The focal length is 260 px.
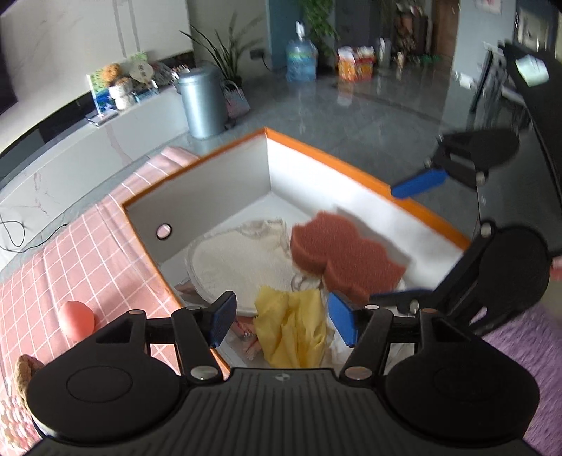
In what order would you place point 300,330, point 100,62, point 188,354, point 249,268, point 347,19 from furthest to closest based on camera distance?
point 347,19 → point 100,62 → point 249,268 → point 300,330 → point 188,354

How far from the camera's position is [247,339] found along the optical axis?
217 mm

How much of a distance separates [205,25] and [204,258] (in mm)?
1827

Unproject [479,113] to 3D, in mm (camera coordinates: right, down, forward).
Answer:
(1829, -1110, 1722)

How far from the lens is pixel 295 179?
1.086ft

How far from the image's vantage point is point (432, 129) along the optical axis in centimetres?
140.3

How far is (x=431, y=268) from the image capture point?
0.222 meters

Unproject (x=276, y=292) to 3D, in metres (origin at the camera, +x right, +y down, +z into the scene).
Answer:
(-0.004, 0.047, 0.207)

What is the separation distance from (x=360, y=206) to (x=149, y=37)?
165.7 centimetres

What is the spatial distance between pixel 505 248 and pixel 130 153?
5.083ft

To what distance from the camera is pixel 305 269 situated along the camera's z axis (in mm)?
251

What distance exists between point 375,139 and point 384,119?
329mm

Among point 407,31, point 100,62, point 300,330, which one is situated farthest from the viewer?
point 407,31

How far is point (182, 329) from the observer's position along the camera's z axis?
7.7 cm

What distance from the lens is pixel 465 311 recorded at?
10.2cm

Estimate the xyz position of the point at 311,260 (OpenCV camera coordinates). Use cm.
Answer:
(2.7, 2.5, 23.7)

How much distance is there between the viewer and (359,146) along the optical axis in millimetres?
1237

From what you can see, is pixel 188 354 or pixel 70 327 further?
pixel 70 327

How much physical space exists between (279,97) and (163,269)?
1776 mm

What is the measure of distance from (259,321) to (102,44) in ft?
5.399

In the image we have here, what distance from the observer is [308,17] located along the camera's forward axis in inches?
66.99

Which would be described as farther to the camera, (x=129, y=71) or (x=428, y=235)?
(x=129, y=71)

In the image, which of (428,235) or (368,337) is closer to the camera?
(368,337)
